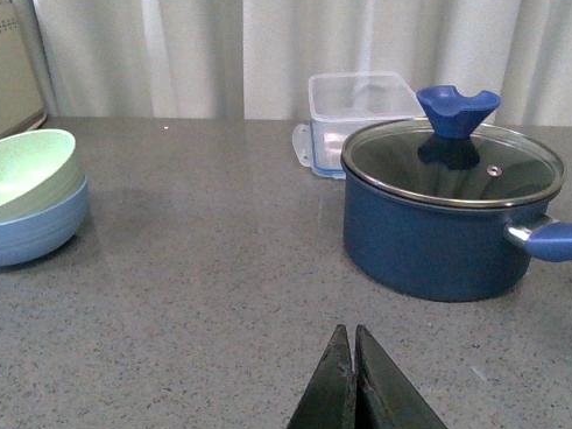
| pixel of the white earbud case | no white earbud case visible |
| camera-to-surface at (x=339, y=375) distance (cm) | 8.0 |
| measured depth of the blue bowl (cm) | 35.5 |
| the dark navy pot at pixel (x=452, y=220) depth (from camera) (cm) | 30.2 |
